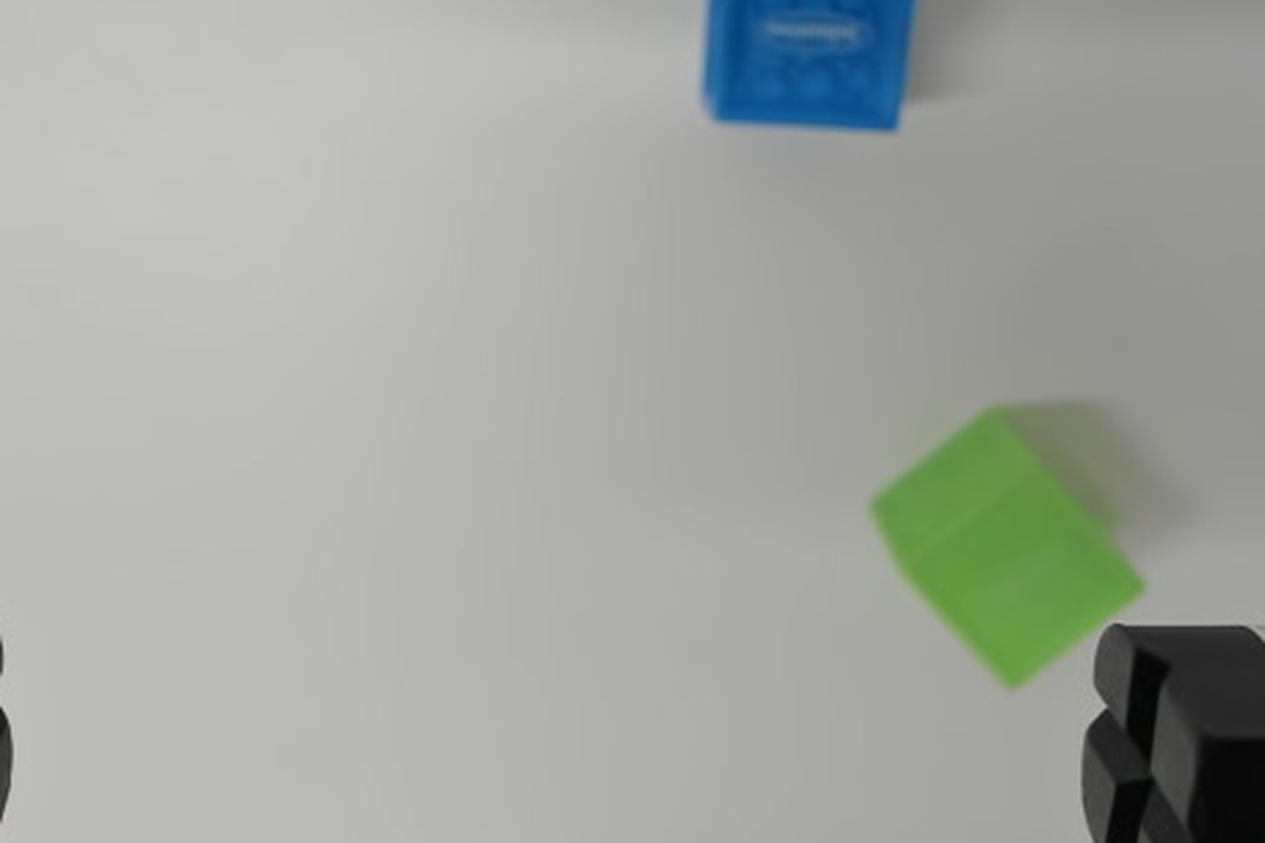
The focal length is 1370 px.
1. Toward the blue cube located at (811, 9) in the image: is the green cube located at (984, 532) moved up or down?
[a] down
[b] up
b
2. In the robot's view, is the green cube located at (984, 532) narrower than 4 cm?
[a] No
[b] Yes
a
3. To be centred horizontally in the shot, must the green cube located at (984, 532) move to the right or to the left?
[a] right
[b] left
b
